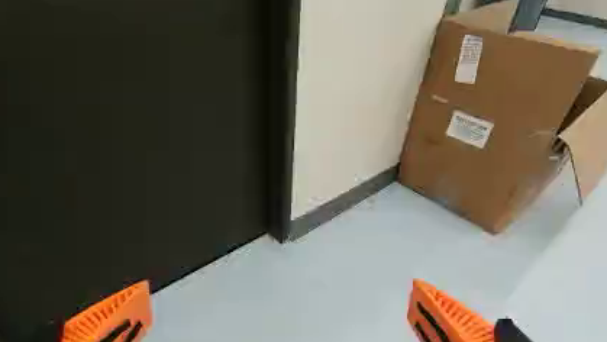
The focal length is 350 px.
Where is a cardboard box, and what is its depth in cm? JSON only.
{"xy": [512, 103], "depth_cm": 109.9}
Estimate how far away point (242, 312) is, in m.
1.040
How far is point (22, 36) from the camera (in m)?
0.605
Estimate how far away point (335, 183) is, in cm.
130.9
